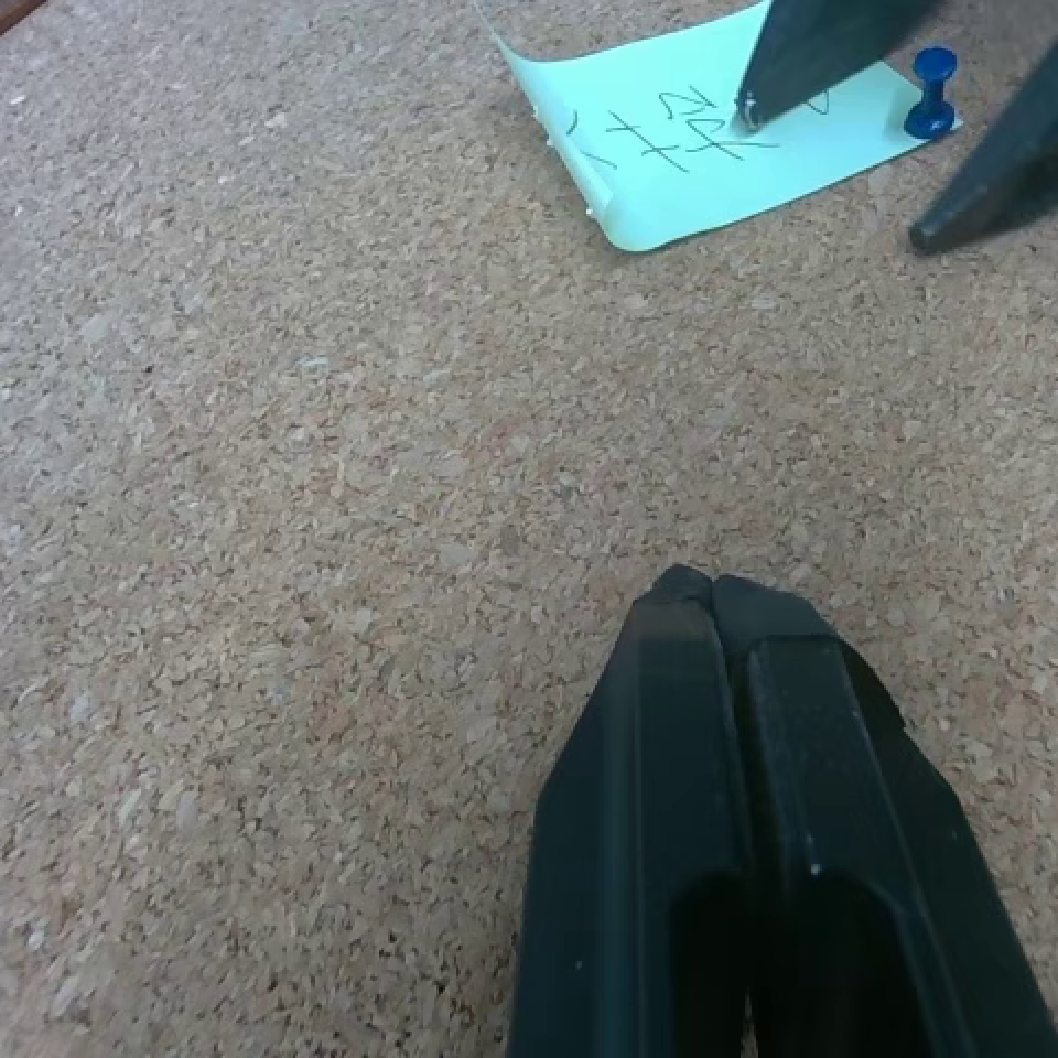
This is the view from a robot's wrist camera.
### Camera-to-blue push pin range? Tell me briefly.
The depth is 13.9 centimetres.

